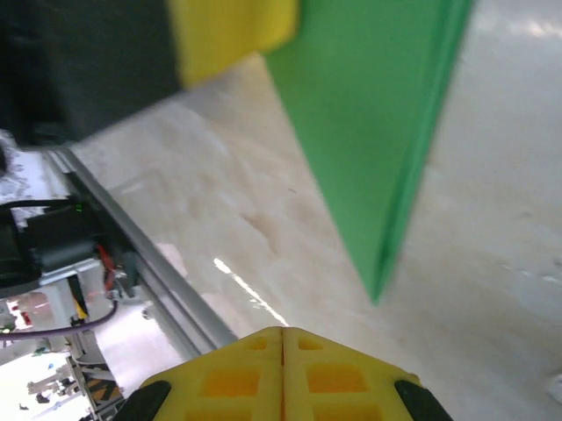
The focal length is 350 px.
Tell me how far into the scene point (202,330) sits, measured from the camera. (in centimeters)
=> 24 centimeters
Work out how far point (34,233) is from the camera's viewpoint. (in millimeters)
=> 339 millimeters
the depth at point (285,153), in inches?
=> 5 inches
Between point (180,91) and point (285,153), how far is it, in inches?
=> 2 inches
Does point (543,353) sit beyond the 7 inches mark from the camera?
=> no
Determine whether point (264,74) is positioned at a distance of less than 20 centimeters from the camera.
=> yes
